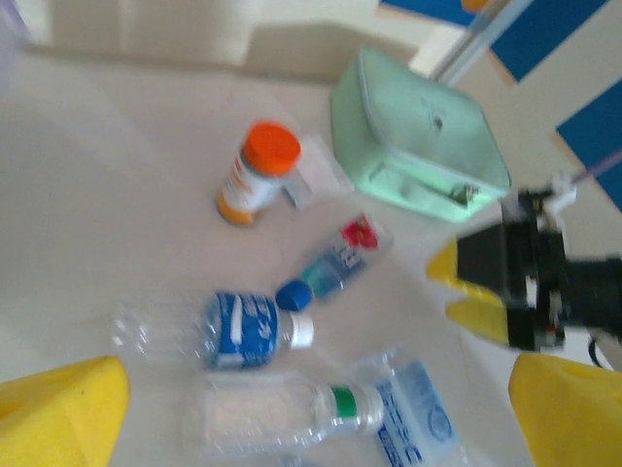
Closer to the gripper's fingertips: the orange-capped jar at pixel [268, 156] or the blue-labelled bottle at pixel [224, 330]?
The blue-labelled bottle
Going by the photo, to move the white packet at pixel [418, 435] to where the orange-capped jar at pixel [268, 156] is, would you go right or left?
Left
If the robot picked up the orange-capped jar at pixel [268, 156] and carried it over to the white packet at pixel [418, 435], would it move up or down in the image?
Down
